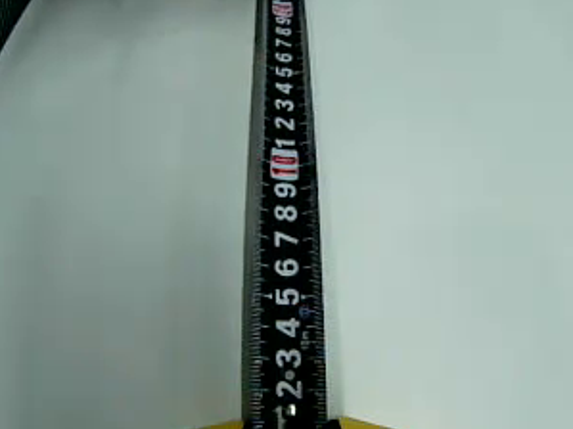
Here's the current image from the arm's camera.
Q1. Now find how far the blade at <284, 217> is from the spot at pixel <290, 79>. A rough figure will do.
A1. 7 cm

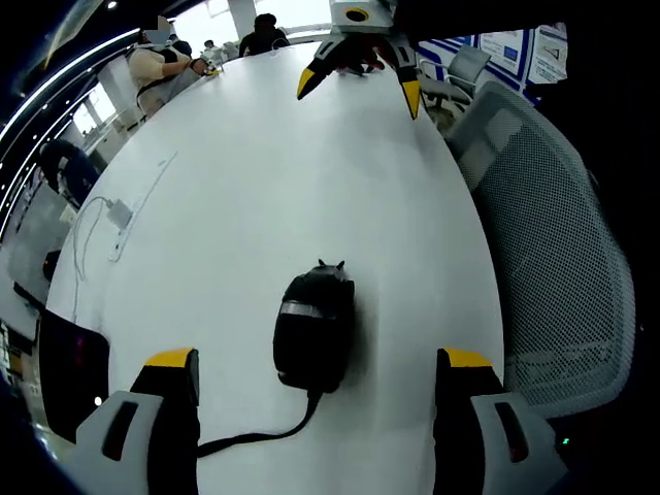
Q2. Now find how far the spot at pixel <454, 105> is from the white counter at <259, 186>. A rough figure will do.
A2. 251 cm

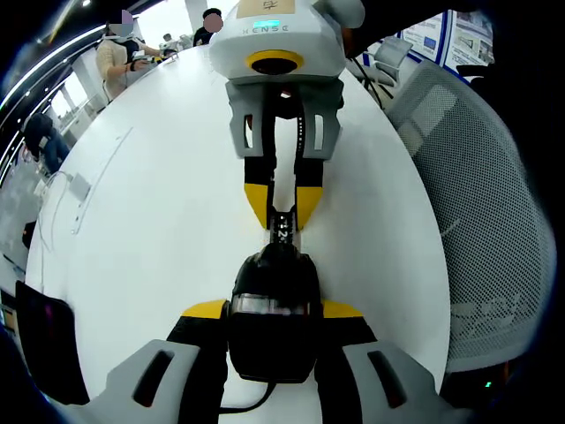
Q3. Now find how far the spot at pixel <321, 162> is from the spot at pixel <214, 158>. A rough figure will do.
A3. 16 cm

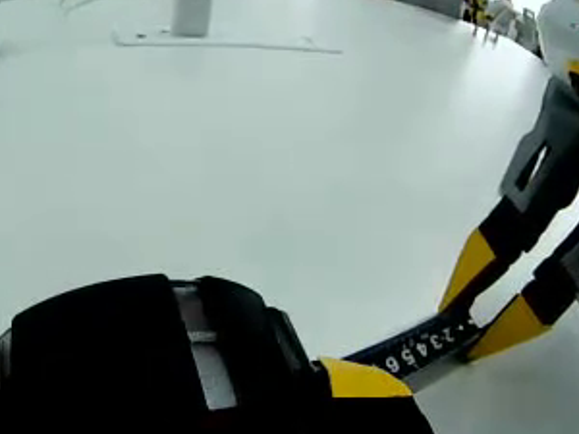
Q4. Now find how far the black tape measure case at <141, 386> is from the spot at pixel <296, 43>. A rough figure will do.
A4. 53 cm

